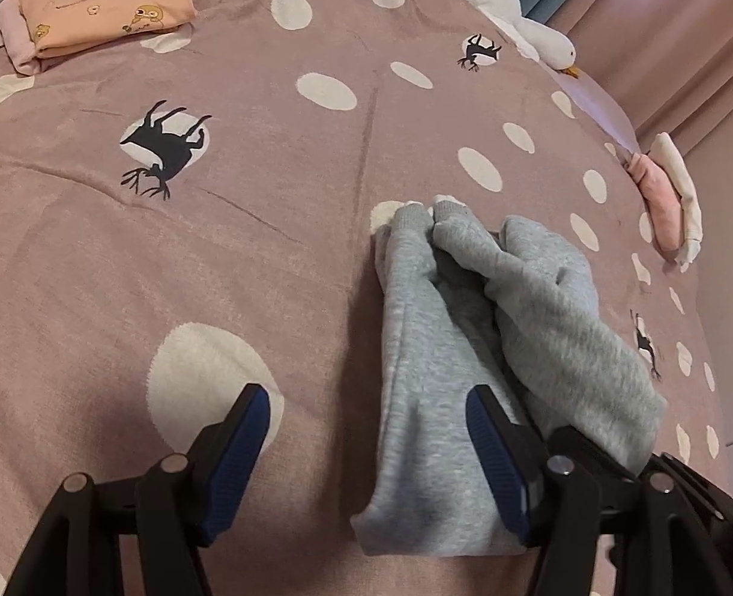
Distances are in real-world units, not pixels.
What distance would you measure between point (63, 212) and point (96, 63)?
0.185 meters

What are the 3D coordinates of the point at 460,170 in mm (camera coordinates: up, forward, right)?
(140, 378, 103)

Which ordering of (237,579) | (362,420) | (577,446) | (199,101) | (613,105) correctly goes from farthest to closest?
(613,105) > (199,101) > (362,420) > (577,446) > (237,579)

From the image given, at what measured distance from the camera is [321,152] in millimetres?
286

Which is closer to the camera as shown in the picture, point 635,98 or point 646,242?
point 646,242

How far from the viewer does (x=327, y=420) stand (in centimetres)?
18.2

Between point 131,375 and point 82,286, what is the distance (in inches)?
2.25

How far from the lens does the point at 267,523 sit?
0.466 ft

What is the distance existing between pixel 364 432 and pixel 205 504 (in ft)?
0.429

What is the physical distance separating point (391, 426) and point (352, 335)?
0.083 meters

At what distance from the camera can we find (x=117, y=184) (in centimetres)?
18.8

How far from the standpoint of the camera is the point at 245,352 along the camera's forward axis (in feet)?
0.589

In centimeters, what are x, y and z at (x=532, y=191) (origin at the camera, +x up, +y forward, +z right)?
(14.4, 44.7, 22.4)

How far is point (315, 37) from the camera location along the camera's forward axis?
394mm

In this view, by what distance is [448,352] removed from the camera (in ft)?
0.559

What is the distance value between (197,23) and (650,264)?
85.7 cm

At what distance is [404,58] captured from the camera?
470 millimetres

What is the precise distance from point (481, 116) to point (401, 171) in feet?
0.888

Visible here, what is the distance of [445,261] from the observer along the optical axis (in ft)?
0.694

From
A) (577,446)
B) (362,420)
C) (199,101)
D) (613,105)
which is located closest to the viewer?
(577,446)

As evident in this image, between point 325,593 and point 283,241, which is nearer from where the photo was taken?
point 325,593

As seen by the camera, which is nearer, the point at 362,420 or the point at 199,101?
the point at 362,420

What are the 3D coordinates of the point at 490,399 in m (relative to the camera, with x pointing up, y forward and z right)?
(-0.031, 0.105, 0.038)
